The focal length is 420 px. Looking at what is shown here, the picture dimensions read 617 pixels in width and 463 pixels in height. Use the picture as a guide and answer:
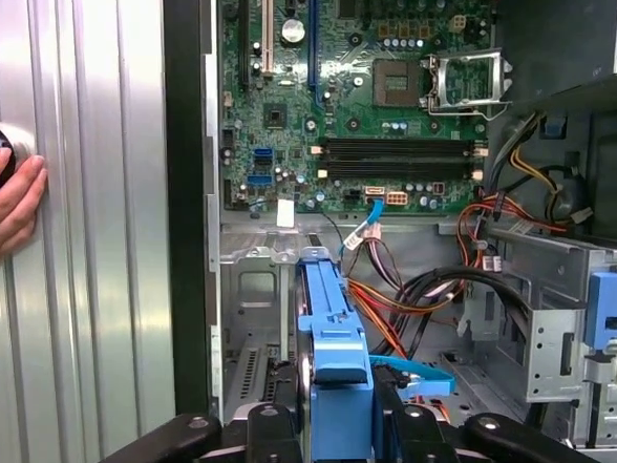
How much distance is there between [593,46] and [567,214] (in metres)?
0.185

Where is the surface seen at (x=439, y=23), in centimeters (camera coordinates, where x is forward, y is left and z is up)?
(36.9, -11.7, 18.6)

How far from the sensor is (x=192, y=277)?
230mm

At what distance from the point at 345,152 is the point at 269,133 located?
0.071m

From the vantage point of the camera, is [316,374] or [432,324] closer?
[316,374]

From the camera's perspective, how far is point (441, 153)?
1.244 ft

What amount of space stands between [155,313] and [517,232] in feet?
1.108

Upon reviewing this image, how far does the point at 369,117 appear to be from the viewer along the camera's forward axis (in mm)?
377

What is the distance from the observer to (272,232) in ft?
1.194

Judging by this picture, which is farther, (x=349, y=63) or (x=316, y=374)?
(x=349, y=63)

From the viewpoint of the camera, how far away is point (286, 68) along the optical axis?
0.368 meters

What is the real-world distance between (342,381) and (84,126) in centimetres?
36.7

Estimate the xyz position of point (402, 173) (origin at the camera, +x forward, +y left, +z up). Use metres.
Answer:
(0.379, -0.086, 0.053)

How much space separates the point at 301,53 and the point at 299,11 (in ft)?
0.117

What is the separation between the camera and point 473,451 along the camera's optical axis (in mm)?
105

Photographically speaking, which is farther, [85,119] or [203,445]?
[85,119]

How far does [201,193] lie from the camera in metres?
0.226

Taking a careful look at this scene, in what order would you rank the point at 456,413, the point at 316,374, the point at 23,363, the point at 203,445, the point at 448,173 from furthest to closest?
the point at 23,363 → the point at 448,173 → the point at 456,413 → the point at 316,374 → the point at 203,445

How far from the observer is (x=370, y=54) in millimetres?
370

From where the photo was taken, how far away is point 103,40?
0.377 metres

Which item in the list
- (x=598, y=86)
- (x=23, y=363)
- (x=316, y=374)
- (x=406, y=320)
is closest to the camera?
(x=316, y=374)

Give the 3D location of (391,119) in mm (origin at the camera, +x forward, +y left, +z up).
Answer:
(378, -76, 102)

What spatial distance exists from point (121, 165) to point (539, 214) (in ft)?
1.323
